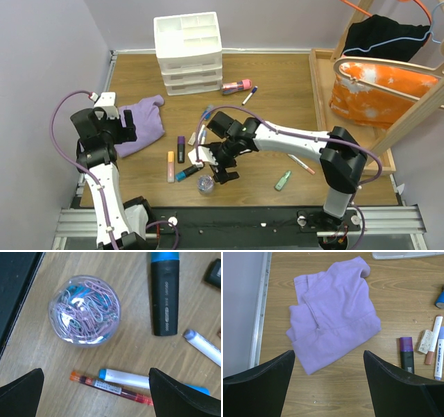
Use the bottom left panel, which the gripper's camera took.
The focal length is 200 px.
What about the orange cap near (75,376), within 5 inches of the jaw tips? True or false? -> True
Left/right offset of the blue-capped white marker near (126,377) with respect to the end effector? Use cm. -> Should be 3.1 centimetres to the right.
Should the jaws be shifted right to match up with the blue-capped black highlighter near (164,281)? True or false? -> True
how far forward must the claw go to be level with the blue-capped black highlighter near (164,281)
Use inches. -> Close to 3.4 inches.
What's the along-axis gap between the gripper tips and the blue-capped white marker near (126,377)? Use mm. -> Looks like 30 millimetres.
